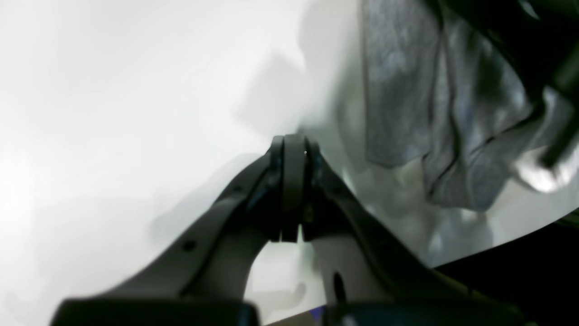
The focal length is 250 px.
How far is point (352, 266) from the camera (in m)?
0.069
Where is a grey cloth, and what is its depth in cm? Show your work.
Position in the image: (455, 114)
Edges: (384, 165), (485, 37)
Apparent size = √((485 - 384)² + (165 - 37)²) = 163 px
Real size ≈ 12.5 cm
Distance = focal length × real size / apparent size = 250 × 12.5 / 163 = 19.2 cm
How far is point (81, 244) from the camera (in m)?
0.135
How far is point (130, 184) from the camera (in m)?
0.139
